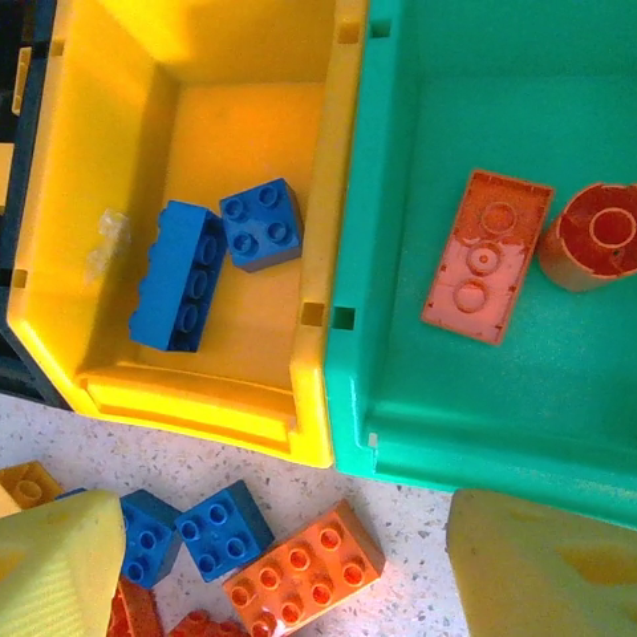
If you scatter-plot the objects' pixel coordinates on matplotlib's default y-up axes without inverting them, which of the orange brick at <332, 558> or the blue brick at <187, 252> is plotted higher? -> The orange brick.
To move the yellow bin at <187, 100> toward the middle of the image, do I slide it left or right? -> Right.
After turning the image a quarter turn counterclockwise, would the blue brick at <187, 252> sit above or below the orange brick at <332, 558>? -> Below.
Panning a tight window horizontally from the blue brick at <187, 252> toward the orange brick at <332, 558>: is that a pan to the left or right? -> Right.
